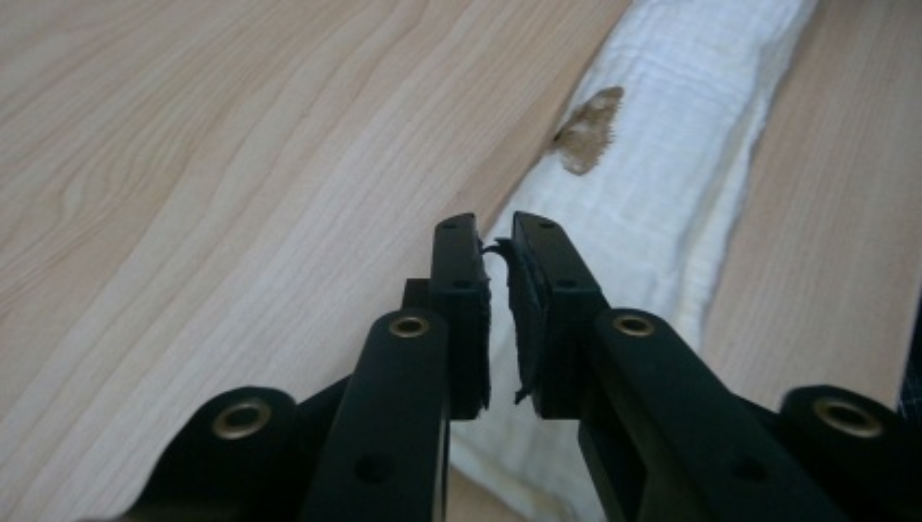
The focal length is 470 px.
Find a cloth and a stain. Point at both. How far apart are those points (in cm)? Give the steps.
Cloth: at (696, 140), depth ~ 19.1 cm
Stain: at (590, 129), depth ~ 19.1 cm
Offset across the image ~ 4.4 cm
Depth offset = 19.1 - 19.1 = 0.0 cm
Straight-line distance = sqrt(offset across the image**2 + depth offset**2) = sqrt(4.4**2 + 0.0**2) = 4.4 cm
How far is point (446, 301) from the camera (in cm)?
8.1
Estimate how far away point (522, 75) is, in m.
0.21
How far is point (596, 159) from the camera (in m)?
0.18
